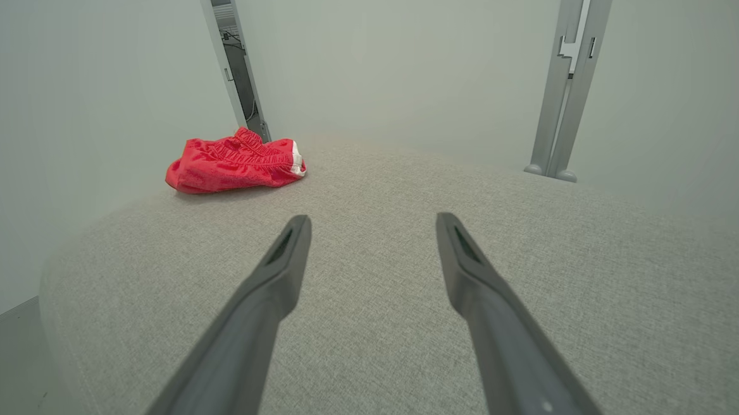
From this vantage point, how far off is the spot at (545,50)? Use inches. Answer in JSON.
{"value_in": 23.5}
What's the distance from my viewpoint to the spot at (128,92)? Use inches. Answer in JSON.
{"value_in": 29.3}
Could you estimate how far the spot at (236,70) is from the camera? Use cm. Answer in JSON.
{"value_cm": 113.7}
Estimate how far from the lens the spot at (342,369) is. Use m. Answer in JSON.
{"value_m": 0.212}
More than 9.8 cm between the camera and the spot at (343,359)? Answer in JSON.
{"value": true}
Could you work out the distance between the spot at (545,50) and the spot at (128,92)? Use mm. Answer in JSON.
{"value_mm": 957}
